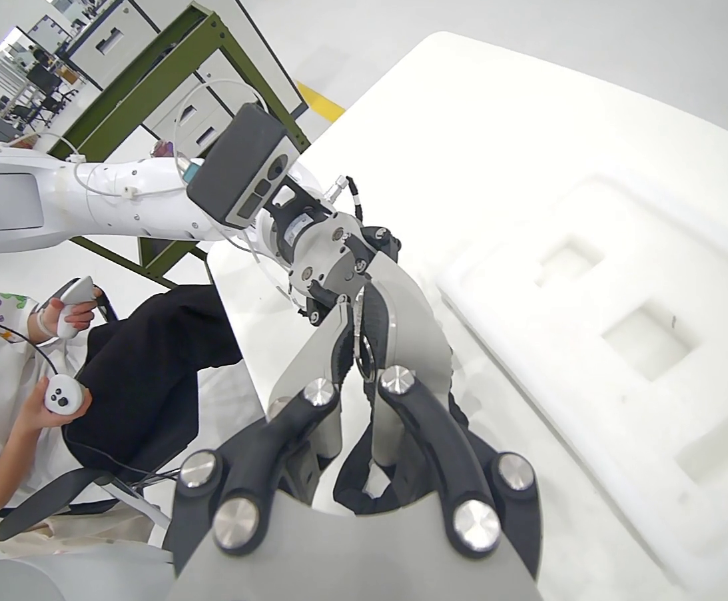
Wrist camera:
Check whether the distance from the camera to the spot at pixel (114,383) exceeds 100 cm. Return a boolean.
False

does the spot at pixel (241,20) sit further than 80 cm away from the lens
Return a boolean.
True

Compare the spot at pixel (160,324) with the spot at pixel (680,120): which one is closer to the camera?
The spot at pixel (680,120).

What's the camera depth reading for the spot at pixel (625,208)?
Around 27.7 cm.

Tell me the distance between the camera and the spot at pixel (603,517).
Around 23.3 cm.

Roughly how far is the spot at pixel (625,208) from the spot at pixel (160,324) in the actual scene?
Around 71.1 cm.

